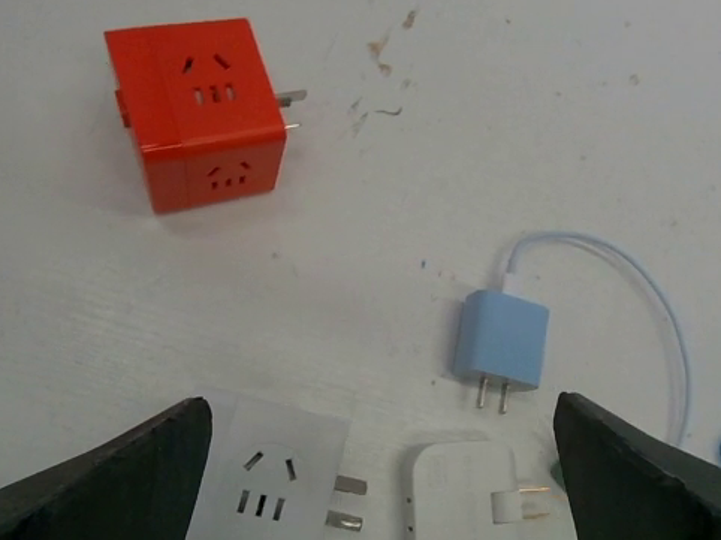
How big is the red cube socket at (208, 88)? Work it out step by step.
True span ≈ 7.7 cm
Edges: (197, 23), (228, 200)
Span in pixels = √((228 − 197)² + (200 − 23)²) = 180 px
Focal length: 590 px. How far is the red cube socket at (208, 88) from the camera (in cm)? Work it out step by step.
Distance = focal length × true span / span in pixels = 590 × 7.7 / 180 = 25.2 cm
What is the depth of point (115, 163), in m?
0.274
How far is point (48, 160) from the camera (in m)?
0.265
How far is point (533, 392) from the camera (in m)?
0.316
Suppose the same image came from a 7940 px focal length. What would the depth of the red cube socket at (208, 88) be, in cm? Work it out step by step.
Distance = focal length × true span / span in pixels = 7940 × 7.7 / 180 = 339.7 cm
